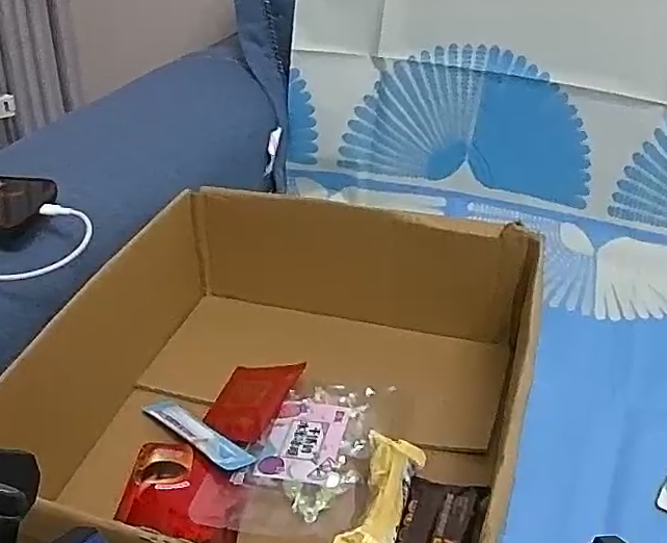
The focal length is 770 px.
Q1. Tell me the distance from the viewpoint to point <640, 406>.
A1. 56.8 cm

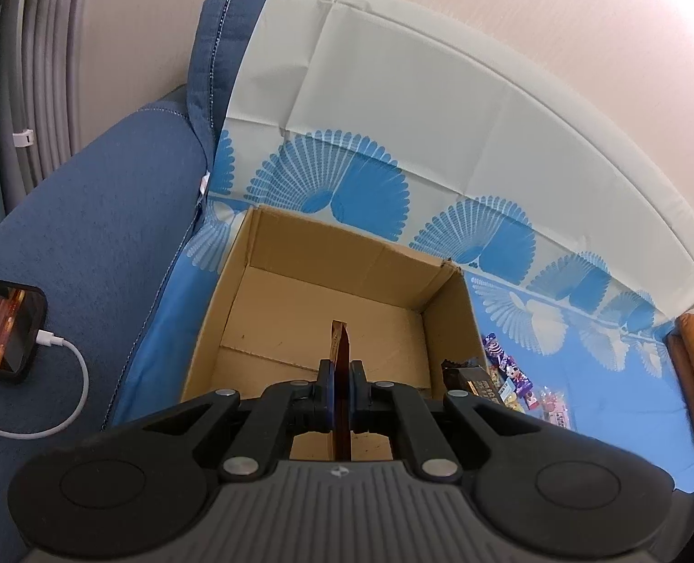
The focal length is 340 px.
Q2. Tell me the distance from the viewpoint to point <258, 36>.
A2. 42.8 cm

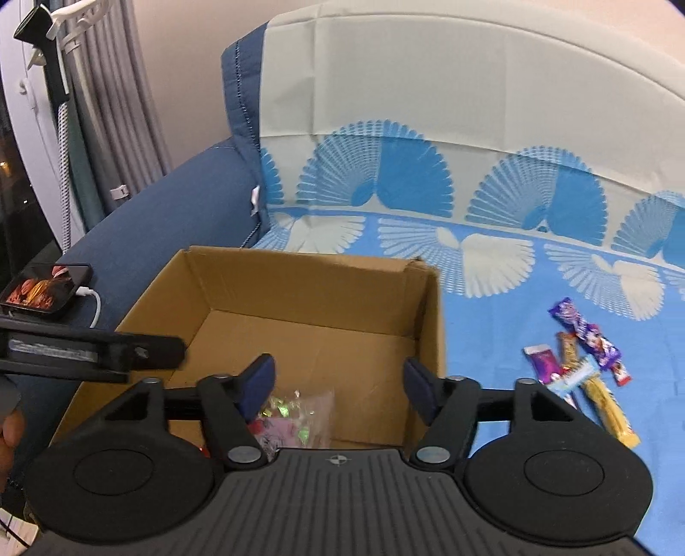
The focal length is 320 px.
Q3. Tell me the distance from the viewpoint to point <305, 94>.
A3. 45.9 cm

